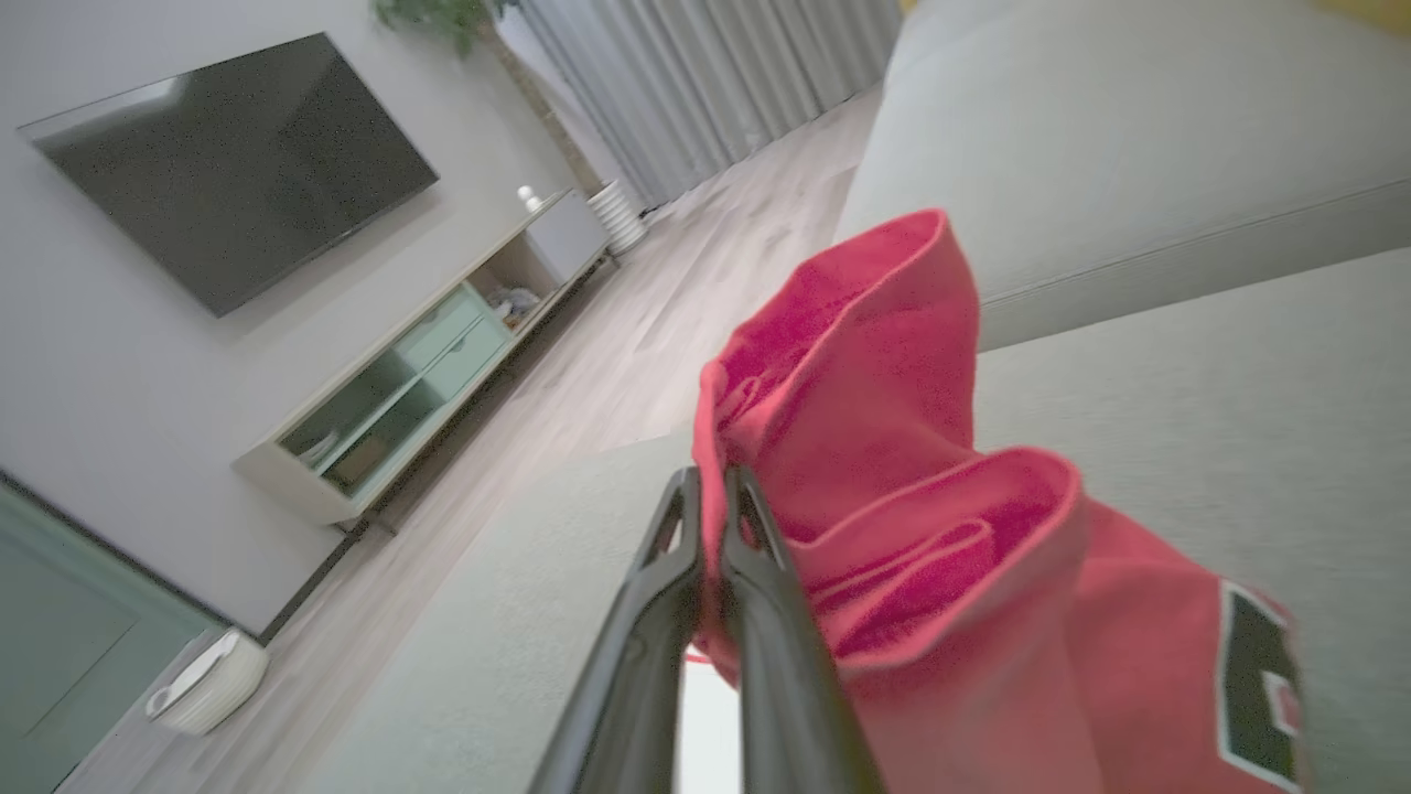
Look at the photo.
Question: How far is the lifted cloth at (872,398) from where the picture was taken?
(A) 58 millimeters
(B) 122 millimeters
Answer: (B) 122 millimeters

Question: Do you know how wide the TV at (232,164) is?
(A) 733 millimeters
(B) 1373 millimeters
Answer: (A) 733 millimeters

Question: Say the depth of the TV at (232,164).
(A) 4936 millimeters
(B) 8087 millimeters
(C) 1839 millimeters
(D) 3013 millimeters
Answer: (C) 1839 millimeters

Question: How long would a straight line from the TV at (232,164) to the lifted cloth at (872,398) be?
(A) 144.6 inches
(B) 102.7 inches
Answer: (B) 102.7 inches

